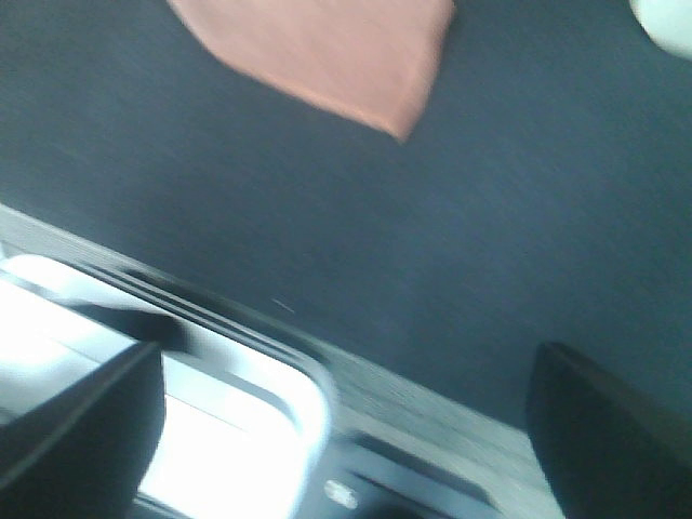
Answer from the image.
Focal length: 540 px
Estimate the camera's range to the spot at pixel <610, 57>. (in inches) 10.5 inches
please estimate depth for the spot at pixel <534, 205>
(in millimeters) 268 millimeters
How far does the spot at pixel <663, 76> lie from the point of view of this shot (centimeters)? 26.5 centimeters
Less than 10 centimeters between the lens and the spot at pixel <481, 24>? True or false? False
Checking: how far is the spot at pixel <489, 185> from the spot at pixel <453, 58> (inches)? 2.6 inches
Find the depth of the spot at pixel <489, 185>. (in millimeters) 271 millimeters
